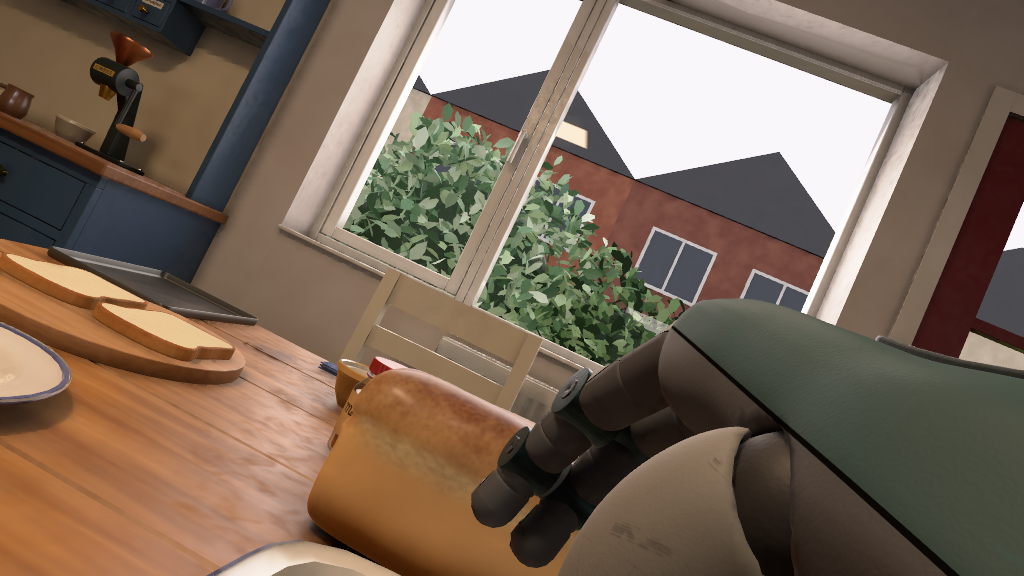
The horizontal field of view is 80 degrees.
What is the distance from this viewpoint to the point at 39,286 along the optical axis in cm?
59.4

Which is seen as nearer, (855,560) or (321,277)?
(855,560)

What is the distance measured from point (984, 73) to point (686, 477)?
2.06 meters

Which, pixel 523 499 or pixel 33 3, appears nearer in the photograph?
pixel 523 499

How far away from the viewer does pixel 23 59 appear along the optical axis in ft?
6.37

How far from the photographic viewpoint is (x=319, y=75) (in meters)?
1.84

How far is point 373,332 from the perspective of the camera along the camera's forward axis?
1.44 metres

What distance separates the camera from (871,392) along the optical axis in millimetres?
72

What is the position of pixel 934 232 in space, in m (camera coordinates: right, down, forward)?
(1.082, -0.142, 1.578)

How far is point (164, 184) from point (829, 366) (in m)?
2.08

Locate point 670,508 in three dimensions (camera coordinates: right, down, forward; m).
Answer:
(0.021, 0.029, 0.081)

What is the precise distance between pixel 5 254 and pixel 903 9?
202.2cm

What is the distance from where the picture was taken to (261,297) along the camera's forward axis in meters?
1.77

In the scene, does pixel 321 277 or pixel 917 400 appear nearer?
pixel 917 400

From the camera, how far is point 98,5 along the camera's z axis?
177.2 centimetres

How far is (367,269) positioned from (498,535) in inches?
56.21

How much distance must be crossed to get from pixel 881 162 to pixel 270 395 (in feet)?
5.94

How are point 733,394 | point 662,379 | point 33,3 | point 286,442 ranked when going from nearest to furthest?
point 733,394 < point 662,379 < point 286,442 < point 33,3

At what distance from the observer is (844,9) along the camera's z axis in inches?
66.47

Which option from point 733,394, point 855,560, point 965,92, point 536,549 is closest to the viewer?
point 855,560

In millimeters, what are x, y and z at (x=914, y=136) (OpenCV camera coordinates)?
(1073, -404, 1642)

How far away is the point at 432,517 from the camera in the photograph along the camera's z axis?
14.96 inches

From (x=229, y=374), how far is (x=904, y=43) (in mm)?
1850
